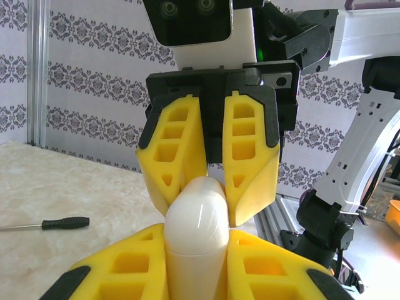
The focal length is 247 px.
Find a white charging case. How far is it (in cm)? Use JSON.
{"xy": [196, 216], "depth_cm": 7.5}
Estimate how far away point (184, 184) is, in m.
0.114
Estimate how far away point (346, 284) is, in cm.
46.0
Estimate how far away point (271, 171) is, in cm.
10.5
